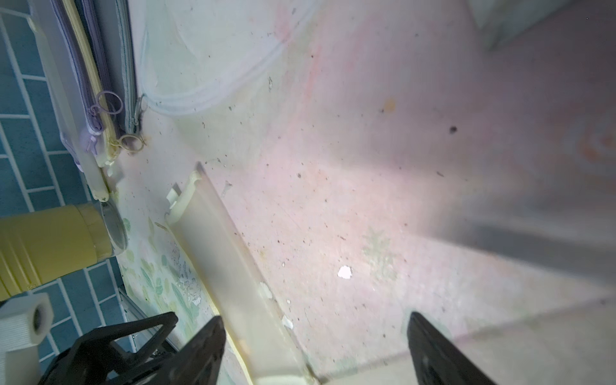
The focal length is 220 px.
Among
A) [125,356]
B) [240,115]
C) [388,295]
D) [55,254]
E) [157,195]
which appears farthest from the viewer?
[55,254]

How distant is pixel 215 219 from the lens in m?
0.23

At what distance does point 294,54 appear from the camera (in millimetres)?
139

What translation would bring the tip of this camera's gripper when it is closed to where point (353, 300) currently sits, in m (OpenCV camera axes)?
(0.032, 0.019, 0.065)

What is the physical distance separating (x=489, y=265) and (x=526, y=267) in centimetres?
1.4

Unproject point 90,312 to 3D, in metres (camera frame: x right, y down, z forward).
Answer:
(-0.530, 0.255, 0.519)

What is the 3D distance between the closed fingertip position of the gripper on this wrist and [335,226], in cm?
6.9

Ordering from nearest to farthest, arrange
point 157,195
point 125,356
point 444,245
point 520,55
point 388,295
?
1. point 520,55
2. point 444,245
3. point 388,295
4. point 125,356
5. point 157,195

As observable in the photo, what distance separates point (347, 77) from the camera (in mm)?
125

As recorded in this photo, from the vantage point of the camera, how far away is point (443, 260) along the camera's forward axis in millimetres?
120

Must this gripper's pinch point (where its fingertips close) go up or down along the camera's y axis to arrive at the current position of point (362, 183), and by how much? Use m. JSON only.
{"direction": "up", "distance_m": 0.059}

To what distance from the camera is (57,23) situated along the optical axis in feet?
0.77

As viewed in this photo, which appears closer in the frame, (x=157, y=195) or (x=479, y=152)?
(x=479, y=152)

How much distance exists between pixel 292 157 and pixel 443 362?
0.13m

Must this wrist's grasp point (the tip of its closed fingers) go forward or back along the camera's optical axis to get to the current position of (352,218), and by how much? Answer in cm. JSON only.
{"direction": "forward", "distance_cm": 4.9}

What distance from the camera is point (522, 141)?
3.64 inches

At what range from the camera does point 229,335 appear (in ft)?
0.90

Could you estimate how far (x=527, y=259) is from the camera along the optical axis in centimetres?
10.1

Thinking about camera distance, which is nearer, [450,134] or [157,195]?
[450,134]

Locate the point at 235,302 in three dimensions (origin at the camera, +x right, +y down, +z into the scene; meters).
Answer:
(-0.087, 0.113, 0.253)

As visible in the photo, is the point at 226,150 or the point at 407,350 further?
the point at 226,150

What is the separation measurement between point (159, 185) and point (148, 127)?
0.07 meters

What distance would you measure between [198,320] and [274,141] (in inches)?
11.82

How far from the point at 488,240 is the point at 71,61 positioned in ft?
1.35

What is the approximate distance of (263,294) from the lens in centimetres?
21.8

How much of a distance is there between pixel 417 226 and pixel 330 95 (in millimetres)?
89

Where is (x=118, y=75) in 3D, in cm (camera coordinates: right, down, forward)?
(-22.6, -13.6, 25.5)
